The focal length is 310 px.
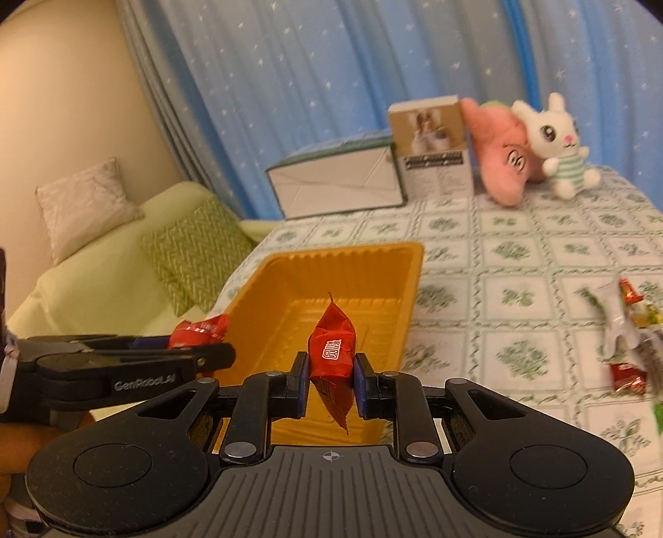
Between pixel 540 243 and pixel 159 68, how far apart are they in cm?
160.0

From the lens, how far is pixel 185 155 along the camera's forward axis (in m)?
1.39

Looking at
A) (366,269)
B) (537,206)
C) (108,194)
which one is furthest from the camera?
(108,194)

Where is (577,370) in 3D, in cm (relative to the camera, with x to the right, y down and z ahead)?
(22.8, 7.7, 21.0)

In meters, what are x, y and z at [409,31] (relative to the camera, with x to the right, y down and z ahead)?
(0.204, -0.655, 0.574)

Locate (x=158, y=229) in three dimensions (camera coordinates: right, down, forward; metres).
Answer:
(-0.725, -0.245, 1.160)

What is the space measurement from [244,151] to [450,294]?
1162 millimetres

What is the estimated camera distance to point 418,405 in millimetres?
75

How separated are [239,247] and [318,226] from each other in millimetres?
749

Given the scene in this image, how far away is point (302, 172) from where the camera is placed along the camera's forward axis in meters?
0.60

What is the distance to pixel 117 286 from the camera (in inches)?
41.24

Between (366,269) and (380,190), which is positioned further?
(380,190)

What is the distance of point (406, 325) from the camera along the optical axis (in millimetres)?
248

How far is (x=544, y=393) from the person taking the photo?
21.2 cm

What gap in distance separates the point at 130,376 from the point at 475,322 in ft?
1.02

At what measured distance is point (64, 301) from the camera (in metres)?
0.88

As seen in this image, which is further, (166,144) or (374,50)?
(166,144)

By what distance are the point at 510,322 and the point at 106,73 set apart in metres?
1.89

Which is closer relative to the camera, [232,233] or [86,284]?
[86,284]

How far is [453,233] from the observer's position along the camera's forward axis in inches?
17.53

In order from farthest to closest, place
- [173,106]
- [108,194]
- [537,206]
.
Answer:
[173,106] → [108,194] → [537,206]

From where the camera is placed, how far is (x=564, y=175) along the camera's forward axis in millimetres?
394

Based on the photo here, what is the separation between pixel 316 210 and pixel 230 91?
84.1cm
